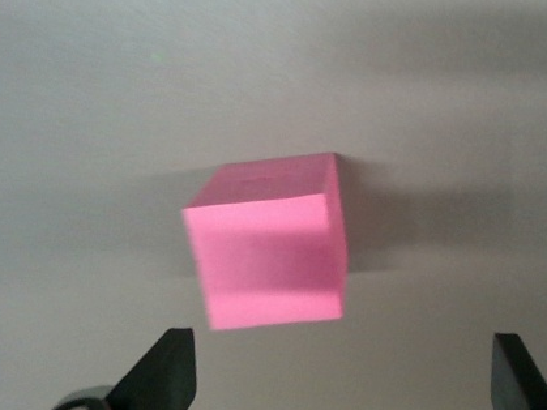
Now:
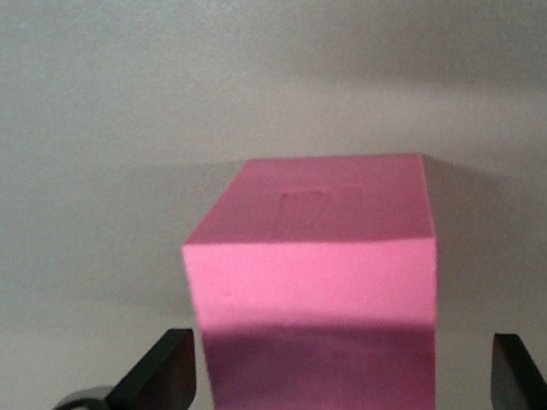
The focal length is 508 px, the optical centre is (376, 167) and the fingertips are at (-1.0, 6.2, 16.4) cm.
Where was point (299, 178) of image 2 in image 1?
[254, 171]
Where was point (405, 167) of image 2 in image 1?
[321, 161]
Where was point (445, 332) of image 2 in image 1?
[364, 271]
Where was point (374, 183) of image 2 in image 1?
[300, 171]
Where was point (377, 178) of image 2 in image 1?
[303, 168]
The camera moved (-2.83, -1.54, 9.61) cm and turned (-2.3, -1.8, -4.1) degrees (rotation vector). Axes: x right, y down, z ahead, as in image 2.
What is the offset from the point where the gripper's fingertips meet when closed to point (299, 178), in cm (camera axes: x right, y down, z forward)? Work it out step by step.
In image 1: (254, 171)
Lens distortion: small
Without the rotation = (254, 171) rotated by (2.3, 1.8, 4.1) degrees = (271, 143)
Disparity in y = 143 - 178 = -35 px
Pixels from centre = 143 - 167 = -24 px
Depth = (focal length * move down - pixels from centre * move ahead) / disparity = (508 * (-1.54) - (-24) * 9.61) / (-35) = (-782.32 - (-230.64)) / (-35) = -551.68 / (-35) = 15.8 cm
Right of the camera = (x - centre x) * depth / focal length = (299 - 376) * 15.8 / 508 = -2.4 cm
Down from the camera = (y - centre y) * depth / focal length = (178 - 167) * 15.8 / 508 = 0.3 cm
From the fingertips = (right, down, depth) - fingertips = (-2.4, 0.3, 15.8) - (-1.0, 6.2, 16.4) = (-1.4, -5.9, -0.6) cm
Would the fingertips close on that exact spot? no
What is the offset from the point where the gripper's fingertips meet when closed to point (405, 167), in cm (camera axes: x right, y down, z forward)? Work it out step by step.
In image 1: (321, 161)
Lens distortion: small
Without the rotation = (321, 161) rotated by (2.3, 1.8, 4.1) degrees = (338, 137)
Disparity in x = 338 - 405 = -67 px
Pixels from centre = 338 - 376 = -38 px
Depth = (focal length * move right - pixels from centre * move ahead) / disparity = (508 * (-2.83) - (-38) * 9.61) / (-67) = (-1437.64 - (-365.18)) / (-67) = -1072.46 / (-67) = 16.0 cm
Right of the camera = (x - centre x) * depth / focal length = (405 - 376) * 16.0 / 508 = 0.9 cm
Down from the camera = (y - centre y) * depth / focal length = (167 - 167) * 16.0 / 508 = 0.0 cm
From the fingertips = (right, down, depth) - fingertips = (0.9, 0.0, 16.0) - (-1.0, 6.2, 16.4) = (1.9, -6.2, -0.4) cm
Would the fingertips close on that exact spot? no
